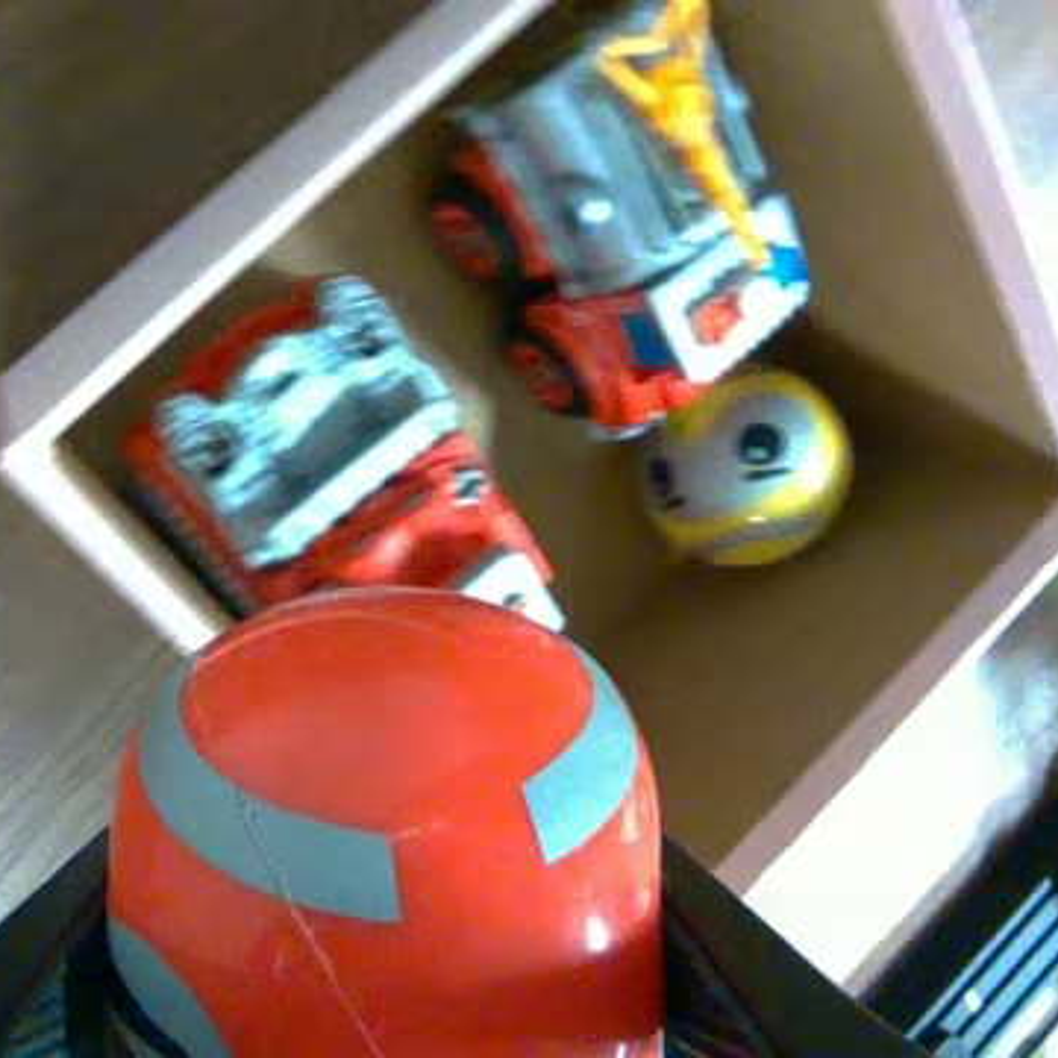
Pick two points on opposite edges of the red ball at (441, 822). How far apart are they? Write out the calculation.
Actual size ≈ 4.5 cm
Edge pixels: (113, 822), (659, 822)
Size in pixels = 659 − 113 = 546 px
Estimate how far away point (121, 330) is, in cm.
15.4
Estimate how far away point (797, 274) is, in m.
0.222
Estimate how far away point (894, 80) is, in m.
0.198
